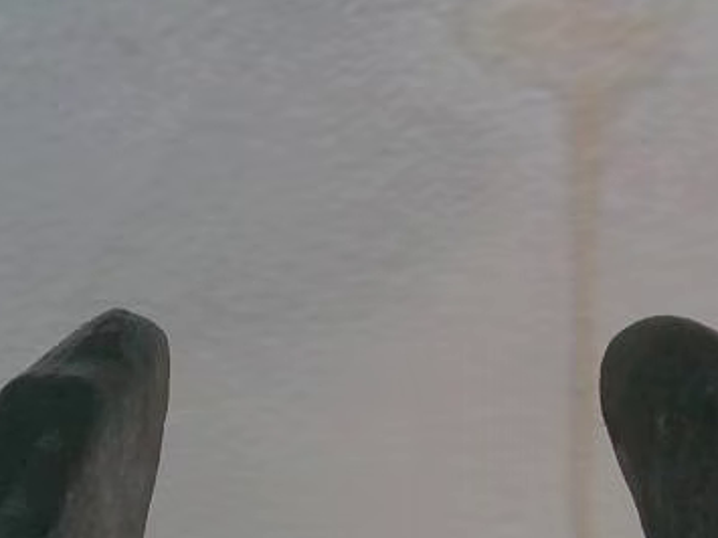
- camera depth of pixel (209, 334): 240 mm
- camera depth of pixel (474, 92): 212 mm
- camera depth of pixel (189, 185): 218 mm
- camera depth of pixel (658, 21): 207 mm
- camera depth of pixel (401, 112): 213 mm
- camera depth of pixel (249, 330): 240 mm
